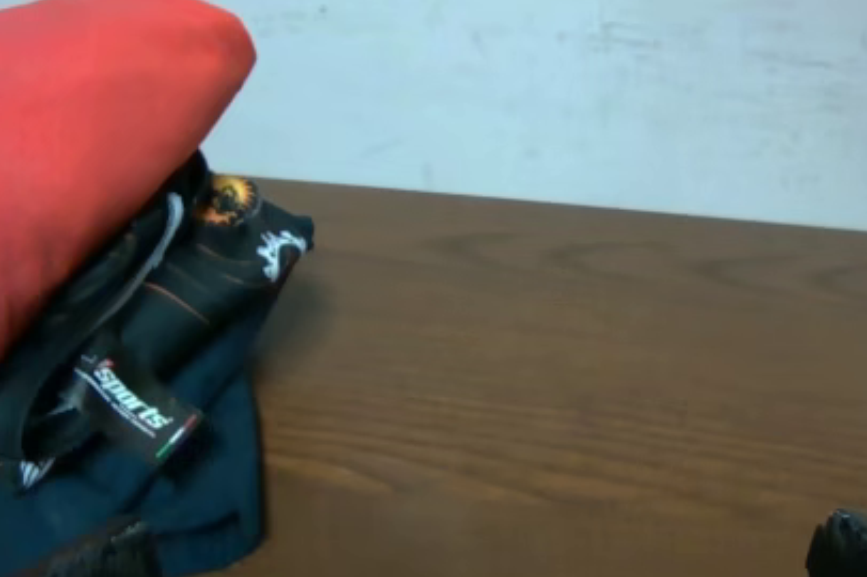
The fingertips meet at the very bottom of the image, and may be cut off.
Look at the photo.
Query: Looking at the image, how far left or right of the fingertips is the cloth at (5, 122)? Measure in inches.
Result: 6.9 in left
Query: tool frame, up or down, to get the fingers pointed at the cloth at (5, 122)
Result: up
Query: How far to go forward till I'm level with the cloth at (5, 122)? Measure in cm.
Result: about 18.2 cm
